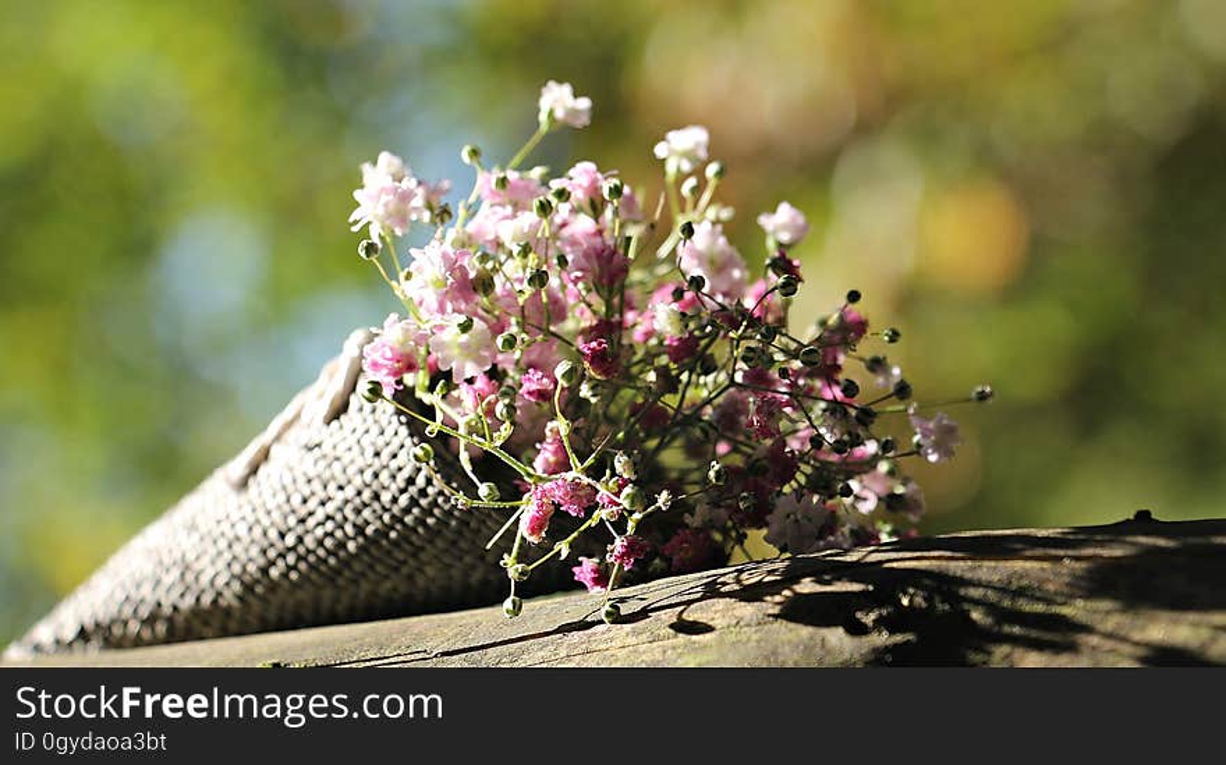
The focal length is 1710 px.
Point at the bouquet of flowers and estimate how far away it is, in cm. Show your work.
Location: (630, 365)
Edge pixels: (351, 220), (920, 510)
Size in pixels = √((920 - 351)² + (510 - 220)²) = 639 px
Real size ≈ 8.4 cm
Distance from the camera = focal length × real size / size in pixels = 1710 × 8.4 / 639 = 22.5 cm
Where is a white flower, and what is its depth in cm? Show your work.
Location: (393, 197)
Edge pixels: (350, 215), (449, 187)
Size in pixels = √((449 - 350)² + (215 - 187)²) = 103 px
Real size ≈ 1.3 cm
Distance from the camera = focal length × real size / size in pixels = 1710 × 1.3 / 103 = 21.6 cm
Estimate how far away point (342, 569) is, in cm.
25.0
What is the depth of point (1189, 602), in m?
0.182
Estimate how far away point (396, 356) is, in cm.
21.6
